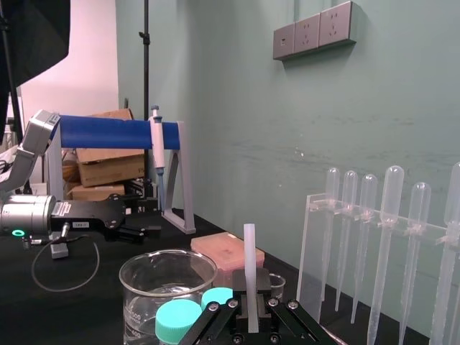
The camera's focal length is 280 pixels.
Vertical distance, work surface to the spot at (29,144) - 22.9 centimetres
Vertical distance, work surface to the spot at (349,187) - 20.4 centimetres
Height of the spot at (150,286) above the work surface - 8.9 centimetres
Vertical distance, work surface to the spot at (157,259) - 11.2 centimetres
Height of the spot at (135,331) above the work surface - 7.7 centimetres
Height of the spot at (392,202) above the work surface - 20.0 centimetres
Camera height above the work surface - 25.8 centimetres
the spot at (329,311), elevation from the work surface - 0.0 centimetres
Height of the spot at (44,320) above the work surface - 0.0 centimetres
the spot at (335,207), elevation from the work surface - 17.8 centimetres
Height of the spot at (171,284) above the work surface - 8.6 centimetres
